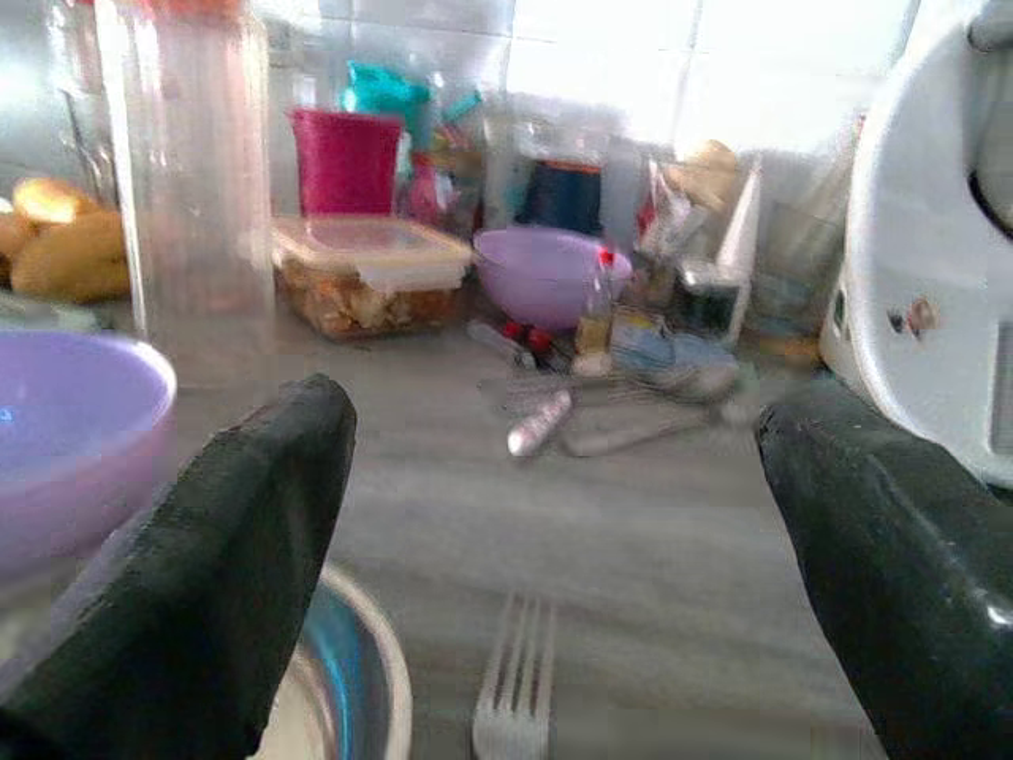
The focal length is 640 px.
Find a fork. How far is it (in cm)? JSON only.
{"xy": [516, 681], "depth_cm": 21.3}
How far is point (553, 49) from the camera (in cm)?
64.5
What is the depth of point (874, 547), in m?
0.07
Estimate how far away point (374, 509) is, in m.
0.29
